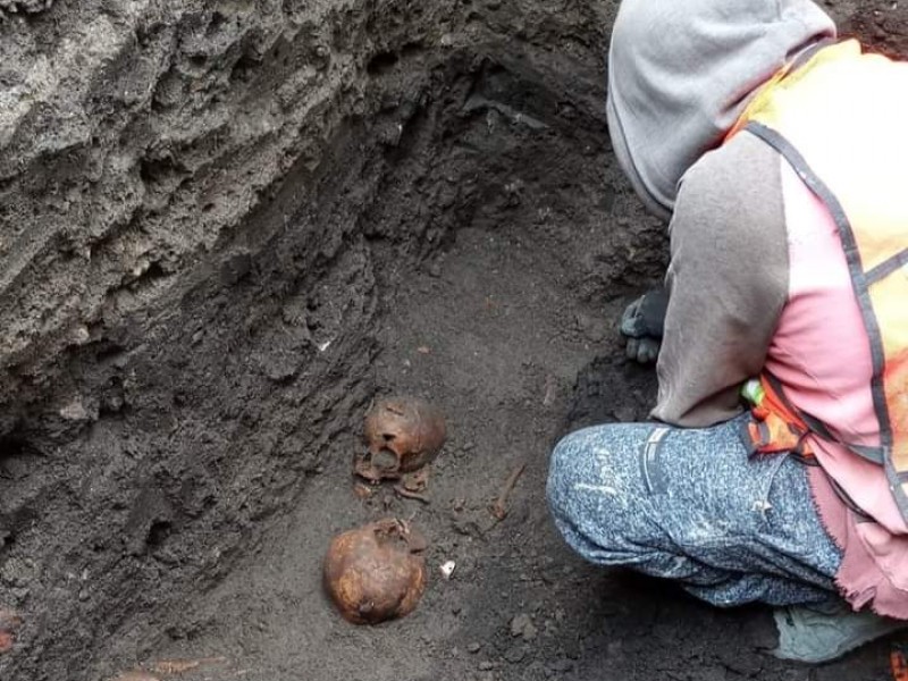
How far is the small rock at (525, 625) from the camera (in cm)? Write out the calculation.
Edges: (509, 629), (537, 629)
Physical size ~ 6.0 cm
Size in the image = 537 - 509 = 28 px
Focal length ~ 1120 px
Distance from the camera = focal length * physical size / size in the image = 1120 * 6.0 / 28 = 240.0 cm
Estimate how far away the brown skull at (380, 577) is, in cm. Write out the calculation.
Edges: (374, 522), (374, 624)
Physical size ~ 23.1 cm
Size in the image = 624 - 522 = 102 px
Distance from the camera = focal length * physical size / size in the image = 1120 * 23.1 / 102 = 253.6 cm
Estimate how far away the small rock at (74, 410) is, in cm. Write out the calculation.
Edges: (58, 410), (89, 411)
Physical size ~ 5.9 cm
Size in the image = sqrt((89 - 58)**2 + (411 - 410)**2) = 31 px
Distance from the camera = focal length * physical size / size in the image = 1120 * 5.9 / 31 = 213.2 cm
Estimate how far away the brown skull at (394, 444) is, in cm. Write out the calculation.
Edges: (362, 435), (446, 435)
Physical size ~ 20.9 cm
Size in the image = 446 - 362 = 84 px
Distance from the camera = focal length * physical size / size in the image = 1120 * 20.9 / 84 = 278.7 cm
